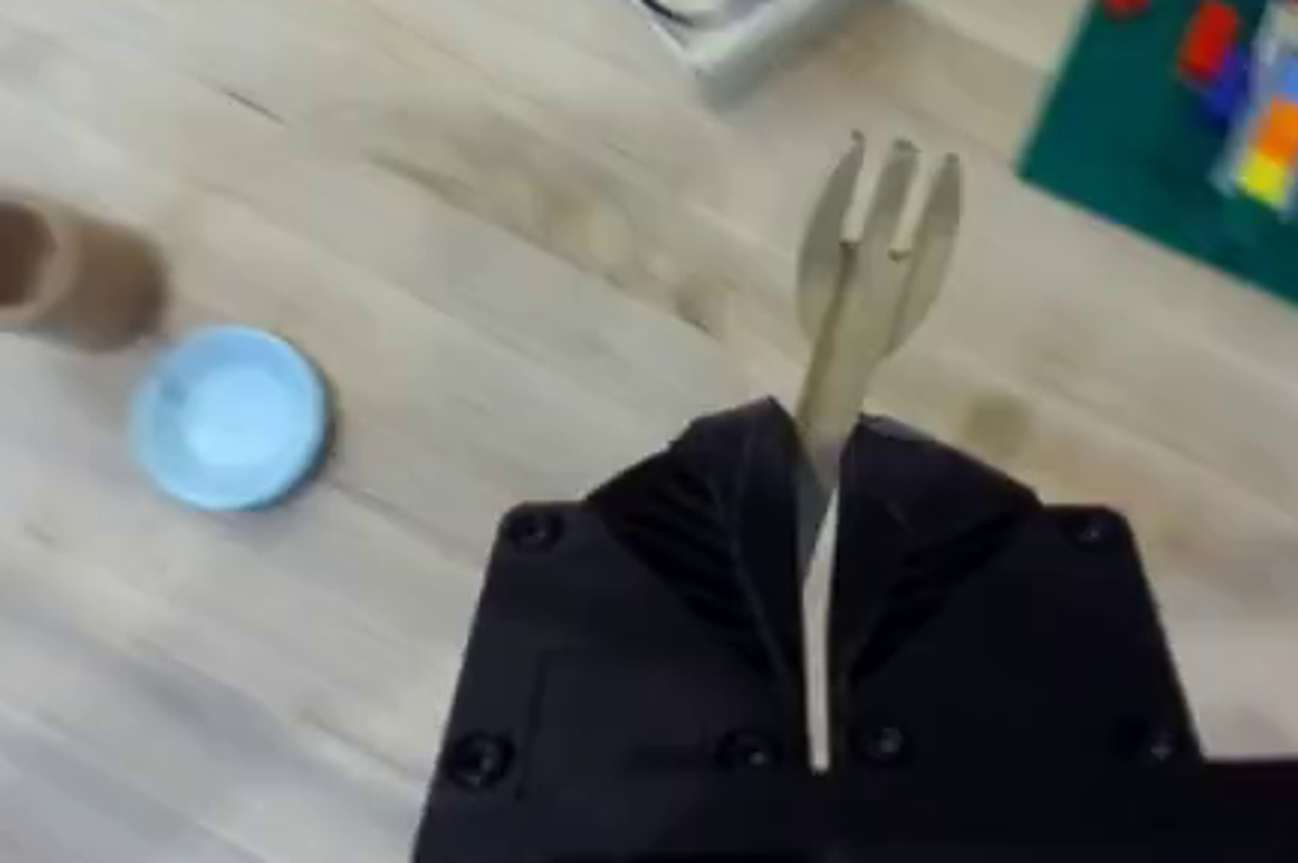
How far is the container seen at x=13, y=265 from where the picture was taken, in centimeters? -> 46.3 cm.
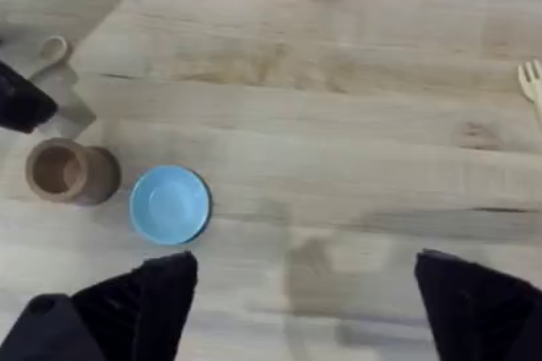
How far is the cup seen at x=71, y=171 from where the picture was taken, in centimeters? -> 47.2 cm.
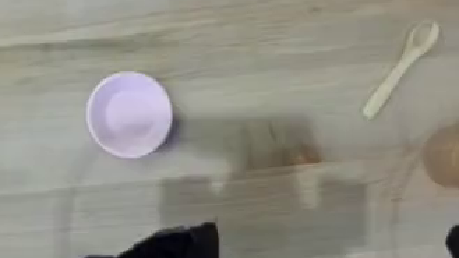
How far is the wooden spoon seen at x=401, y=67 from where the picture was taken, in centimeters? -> 48.7 cm.
